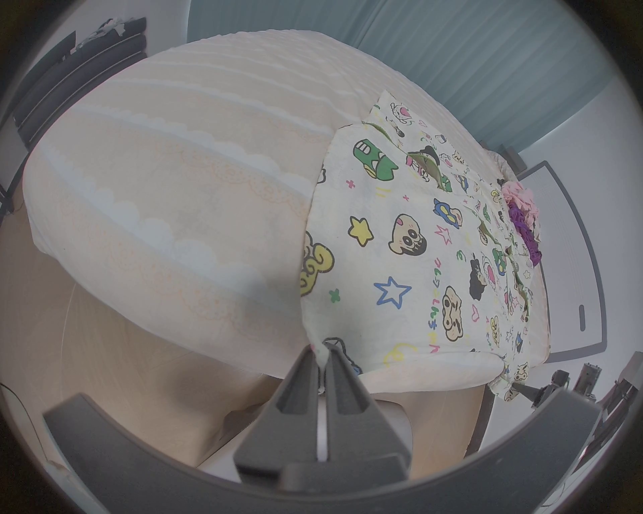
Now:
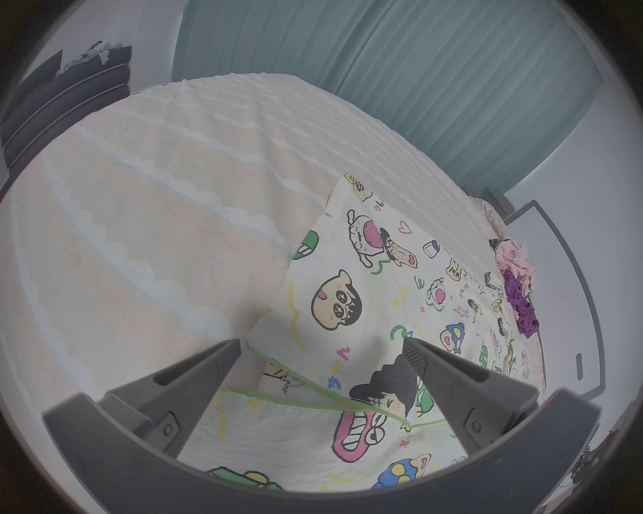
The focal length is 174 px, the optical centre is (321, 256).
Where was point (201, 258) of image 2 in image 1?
[332, 98]
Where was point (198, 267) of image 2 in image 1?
[332, 100]
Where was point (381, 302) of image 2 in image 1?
[413, 137]
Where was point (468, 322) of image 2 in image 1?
[470, 184]
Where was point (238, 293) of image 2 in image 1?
[352, 111]
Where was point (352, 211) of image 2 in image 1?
[392, 103]
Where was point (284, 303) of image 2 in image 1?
[373, 116]
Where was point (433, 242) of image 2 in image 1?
[441, 136]
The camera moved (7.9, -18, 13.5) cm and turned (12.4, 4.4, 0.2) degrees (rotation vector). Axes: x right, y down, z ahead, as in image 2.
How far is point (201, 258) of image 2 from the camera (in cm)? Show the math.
Match in image 1: (332, 98)
Lens distortion: too large to triangulate
Depth ≈ 10.3 cm
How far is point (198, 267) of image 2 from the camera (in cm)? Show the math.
Match in image 1: (332, 100)
Lens distortion: too large to triangulate
Depth ≈ 9.9 cm
